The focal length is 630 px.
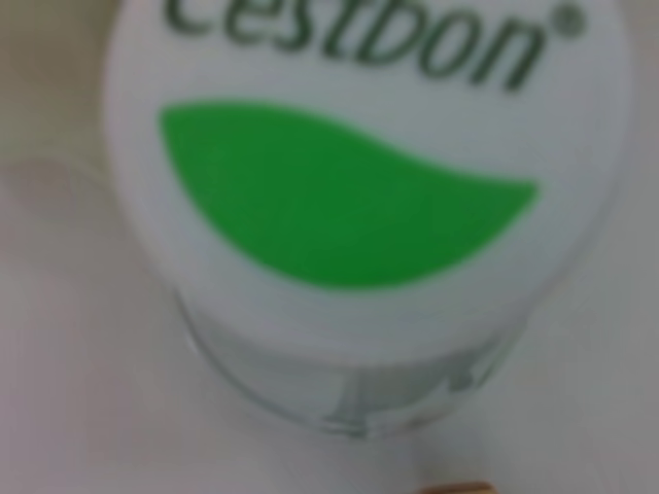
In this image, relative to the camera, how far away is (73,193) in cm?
22.1

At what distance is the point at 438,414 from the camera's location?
0.20m

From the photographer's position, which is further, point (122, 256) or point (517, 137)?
point (122, 256)

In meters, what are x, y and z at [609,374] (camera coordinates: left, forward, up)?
(-0.091, 0.202, -0.040)

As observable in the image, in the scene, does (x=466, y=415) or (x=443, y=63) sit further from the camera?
(x=466, y=415)

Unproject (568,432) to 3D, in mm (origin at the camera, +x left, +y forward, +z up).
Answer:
(-78, 200, -58)

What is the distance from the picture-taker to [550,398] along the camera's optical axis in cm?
20.2

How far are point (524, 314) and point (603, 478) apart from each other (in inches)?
2.20

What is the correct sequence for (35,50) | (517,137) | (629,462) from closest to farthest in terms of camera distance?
(517,137) → (629,462) → (35,50)

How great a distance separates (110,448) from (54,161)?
0.331 feet

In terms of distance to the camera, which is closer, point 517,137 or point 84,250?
point 517,137

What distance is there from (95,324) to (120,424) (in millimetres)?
35

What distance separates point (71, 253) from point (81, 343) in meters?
0.03

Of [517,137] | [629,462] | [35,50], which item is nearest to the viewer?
[517,137]

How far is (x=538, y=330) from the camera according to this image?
0.20 metres

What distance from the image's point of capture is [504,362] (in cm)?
20.4

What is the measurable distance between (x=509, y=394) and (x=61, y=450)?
0.15m

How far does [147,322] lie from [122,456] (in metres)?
0.04

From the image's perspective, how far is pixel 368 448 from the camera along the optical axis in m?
0.20

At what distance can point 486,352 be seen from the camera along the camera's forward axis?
205 millimetres

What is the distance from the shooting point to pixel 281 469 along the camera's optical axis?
0.20 m

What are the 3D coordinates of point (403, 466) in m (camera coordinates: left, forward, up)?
(-0.026, 0.202, -0.070)

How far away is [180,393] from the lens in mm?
210
